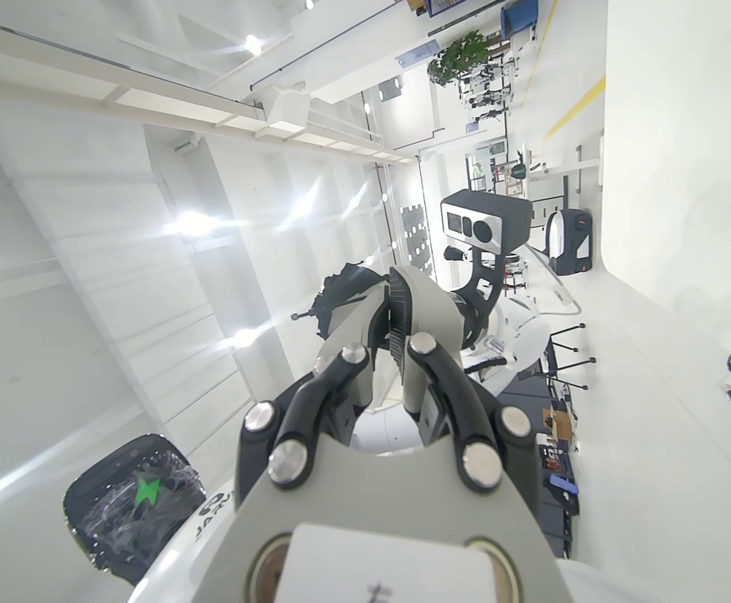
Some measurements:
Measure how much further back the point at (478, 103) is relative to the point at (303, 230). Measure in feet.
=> 4.5
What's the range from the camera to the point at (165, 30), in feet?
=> 10.1
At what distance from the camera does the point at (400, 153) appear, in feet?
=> 23.6
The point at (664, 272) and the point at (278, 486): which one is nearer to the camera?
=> point at (278, 486)
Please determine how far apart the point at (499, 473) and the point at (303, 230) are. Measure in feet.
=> 17.9
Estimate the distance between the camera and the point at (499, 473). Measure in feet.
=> 0.2
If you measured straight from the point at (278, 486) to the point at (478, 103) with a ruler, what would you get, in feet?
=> 27.1
